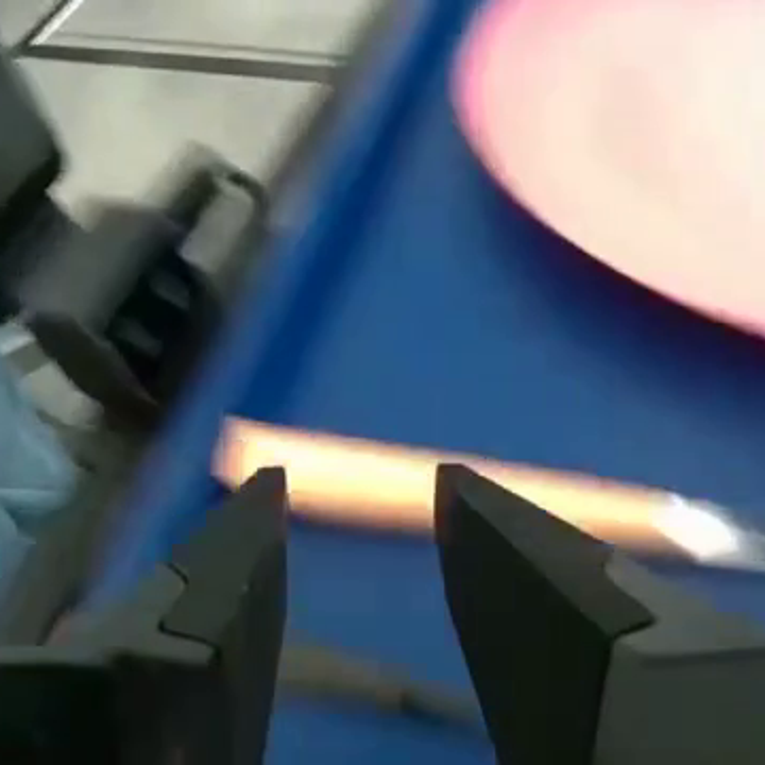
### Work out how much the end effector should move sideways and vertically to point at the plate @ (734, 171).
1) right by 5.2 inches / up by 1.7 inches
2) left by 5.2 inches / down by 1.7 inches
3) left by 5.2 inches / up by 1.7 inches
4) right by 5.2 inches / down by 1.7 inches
1

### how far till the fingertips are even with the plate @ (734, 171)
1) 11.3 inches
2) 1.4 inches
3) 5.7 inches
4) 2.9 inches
3

